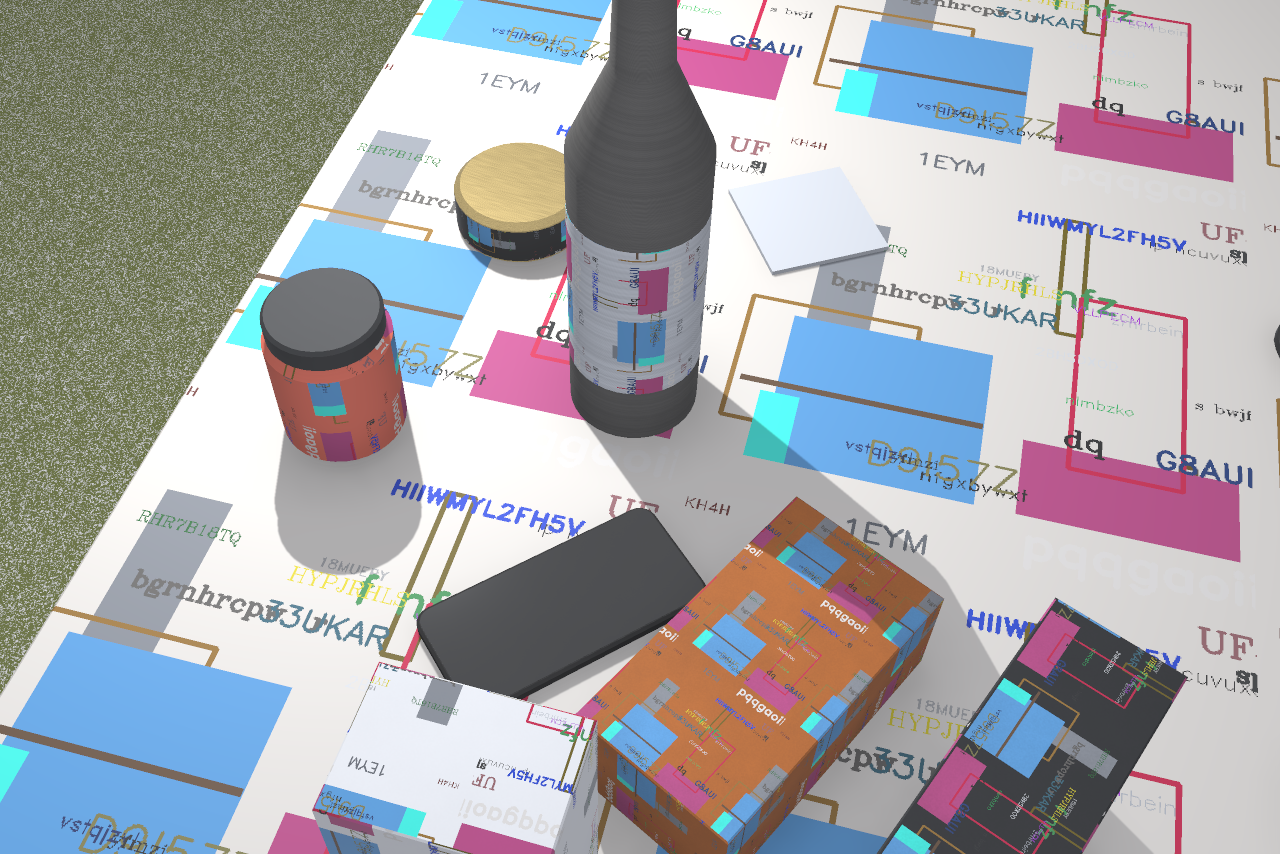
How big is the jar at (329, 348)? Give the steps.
Physical span: about 10.9 cm
Opposite edges: (310, 270), (357, 458)
Span in the image = sqrt((357 - 310)^2 + (458 - 270)^2) = 194 px
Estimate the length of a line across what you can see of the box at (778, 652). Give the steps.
Physical span: about 17.6 cm
Opposite edges: (633, 821), (869, 547)
Span in the image = sqrt((869 - 633)^2 + (821 - 547)^2) = 362 px
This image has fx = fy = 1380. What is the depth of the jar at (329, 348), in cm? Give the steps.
Distance = focal length * physical span / span in the image = 1380 * 10.9 / 194 = 77.5 cm
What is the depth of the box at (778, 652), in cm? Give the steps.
Distance = focal length * physical span / span in the image = 1380 * 17.6 / 362 = 67.1 cm
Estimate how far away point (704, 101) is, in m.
1.001
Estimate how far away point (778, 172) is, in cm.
95.4
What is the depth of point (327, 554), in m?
0.751
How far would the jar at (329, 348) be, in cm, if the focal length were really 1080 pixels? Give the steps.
Distance = focal length * physical span / span in the image = 1080 * 10.9 / 194 = 60.7 cm
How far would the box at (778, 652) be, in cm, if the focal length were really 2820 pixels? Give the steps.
Distance = focal length * physical span / span in the image = 2820 * 17.6 / 362 = 137.1 cm
